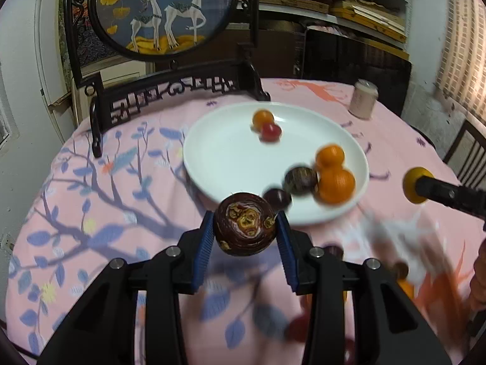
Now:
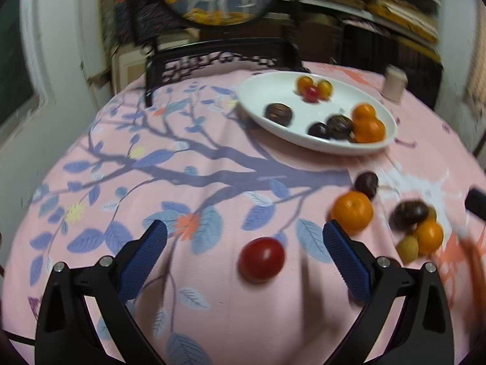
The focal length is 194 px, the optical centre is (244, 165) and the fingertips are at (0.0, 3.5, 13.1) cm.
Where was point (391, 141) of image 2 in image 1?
[361, 193]
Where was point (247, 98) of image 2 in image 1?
[193, 155]
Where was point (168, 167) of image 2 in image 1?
[120, 248]
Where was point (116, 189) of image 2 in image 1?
[77, 271]
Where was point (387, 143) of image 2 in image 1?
[357, 198]
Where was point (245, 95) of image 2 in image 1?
[191, 150]
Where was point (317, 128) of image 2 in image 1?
[274, 194]
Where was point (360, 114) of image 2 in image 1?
[325, 160]
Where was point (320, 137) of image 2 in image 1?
[278, 207]
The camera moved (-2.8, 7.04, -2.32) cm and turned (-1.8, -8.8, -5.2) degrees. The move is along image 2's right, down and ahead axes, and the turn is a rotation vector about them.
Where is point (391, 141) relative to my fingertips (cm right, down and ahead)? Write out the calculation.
In image 1: (361, 193)
Lens distortion: too large to triangulate
Depth ≈ 18.7 cm
Right of the camera ≈ 18.1 cm
Down from the camera ≈ -3.0 cm
From the fingertips = (right, down, depth) - fingertips = (18.1, -3.0, 18.7) - (0.0, 3.5, 13.1) = (18.1, -6.5, 5.6) cm
Is that point where the fingertips would close? no
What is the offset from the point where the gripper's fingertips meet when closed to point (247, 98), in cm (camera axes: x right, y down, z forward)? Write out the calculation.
In image 1: (193, 155)
Lens distortion: small
With the camera's turn undone = (193, 155) rotated by (1.8, 8.8, 5.2) degrees = (225, 146)
Disparity in y = 146 - 98 = 48 px
Pixels from centre = 146 - 165 = -19 px
Depth = (focal length * move down - pixels from centre * move ahead) / disparity = (194 * 7.04 - (-19) * (-2.32)) / 48 = (1365.76 - 44.08) / 48 = 1321.68 / 48 = 27.5 cm
Right of the camera ≈ 0.5 cm
Down from the camera ≈ -9.8 cm
From the fingertips = (right, down, depth) - fingertips = (0.5, -9.8, 27.5) - (0.0, 3.5, 13.1) = (0.5, -13.3, 14.4) cm
Is that point where the fingertips would close? no
